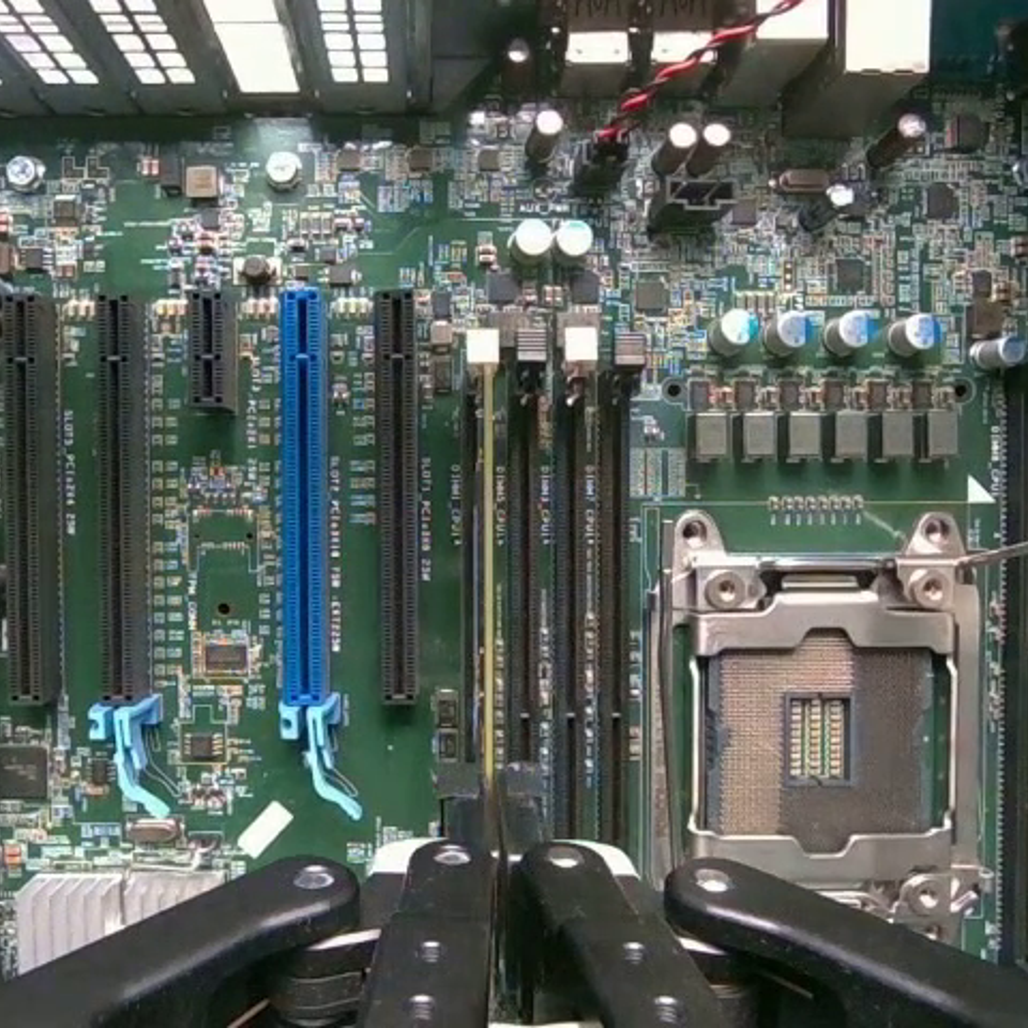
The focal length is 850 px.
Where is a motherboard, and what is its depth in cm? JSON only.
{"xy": [243, 581], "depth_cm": 19.2}
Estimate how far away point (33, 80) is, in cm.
17.5
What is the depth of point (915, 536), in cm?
19.2
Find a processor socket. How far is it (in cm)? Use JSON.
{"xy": [819, 709], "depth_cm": 19.1}
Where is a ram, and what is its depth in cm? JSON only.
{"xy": [491, 602], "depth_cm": 18.3}
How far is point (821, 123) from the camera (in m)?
0.184
